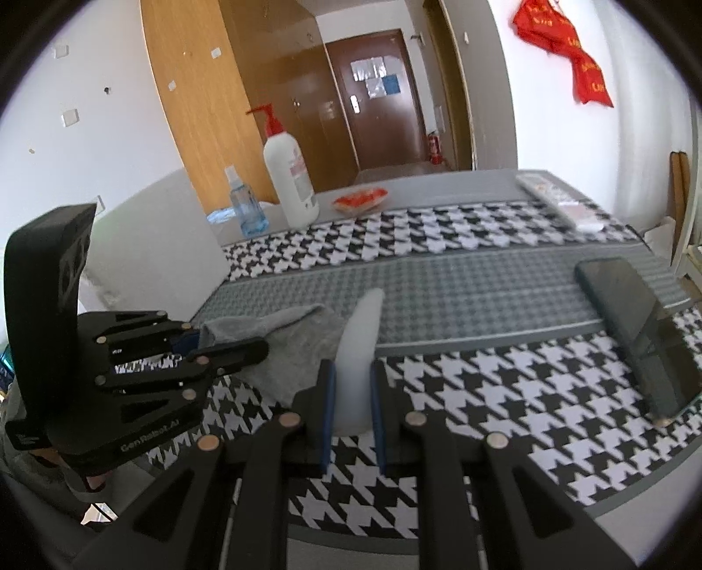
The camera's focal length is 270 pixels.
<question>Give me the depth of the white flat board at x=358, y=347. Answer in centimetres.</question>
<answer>12.6 cm</answer>
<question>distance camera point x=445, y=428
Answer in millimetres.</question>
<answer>70 mm</answer>
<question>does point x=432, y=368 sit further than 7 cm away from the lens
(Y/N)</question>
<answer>Y</answer>
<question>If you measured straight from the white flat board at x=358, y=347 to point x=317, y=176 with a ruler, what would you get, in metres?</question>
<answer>2.116 m</answer>
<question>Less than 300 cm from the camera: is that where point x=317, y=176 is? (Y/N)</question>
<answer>Y</answer>
